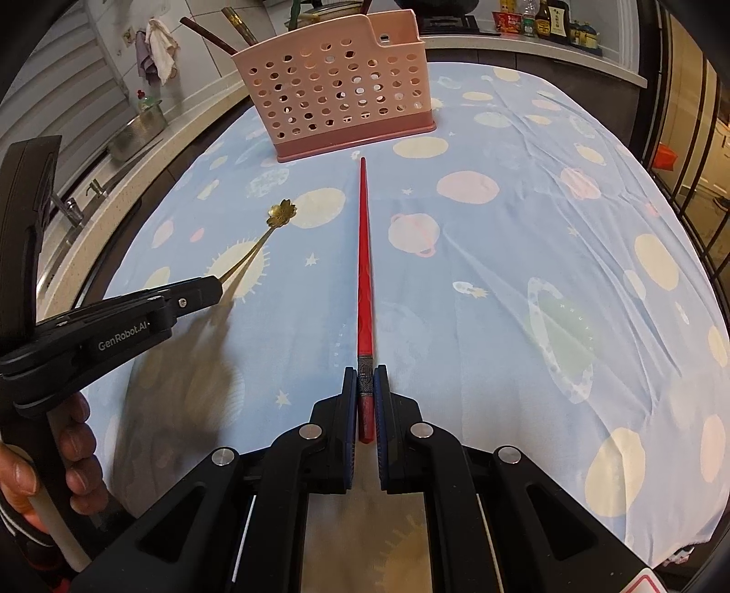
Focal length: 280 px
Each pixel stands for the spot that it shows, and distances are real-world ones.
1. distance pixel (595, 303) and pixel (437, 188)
around 143 mm
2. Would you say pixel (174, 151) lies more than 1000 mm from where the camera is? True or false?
false
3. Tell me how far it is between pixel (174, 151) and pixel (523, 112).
around 634 mm
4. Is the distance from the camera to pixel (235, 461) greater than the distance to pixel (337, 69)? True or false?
false
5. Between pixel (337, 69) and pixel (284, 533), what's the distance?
around 312 mm
